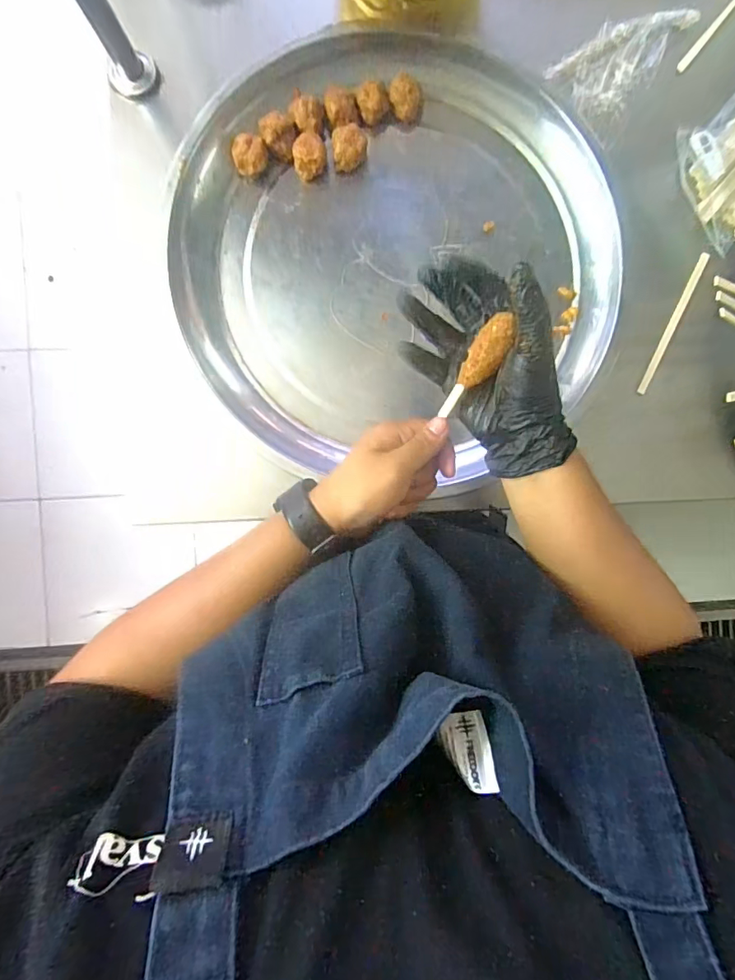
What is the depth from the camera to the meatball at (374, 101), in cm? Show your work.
Edges: (371, 80), (371, 128)
Physical size parallel to the image plane ≈ 5.1 cm
Apparent size = 128 - 80 = 48 px
Focal length ≈ 490 px
Distance = focal length * physical size / apparent size = 490 * 5.1 / 48 = 52.1 cm
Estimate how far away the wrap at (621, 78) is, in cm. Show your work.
Edges: (574, 111), (695, 9)
Physical size parallel to the image plane ≈ 17.9 cm
Apparent size = sqrt((695 - 574)^2 + (111 - 9)^2) = 158 px
Distance = focal length * physical size / apparent size = 490 * 17.9 / 158 = 55.5 cm
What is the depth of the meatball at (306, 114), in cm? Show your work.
Edges: (306, 94), (306, 132)
Physical size parallel to the image plane ≈ 4.1 cm
Apparent size = 132 - 94 = 38 px
Distance = focal length * physical size / apparent size = 490 * 4.1 / 38 = 52.9 cm
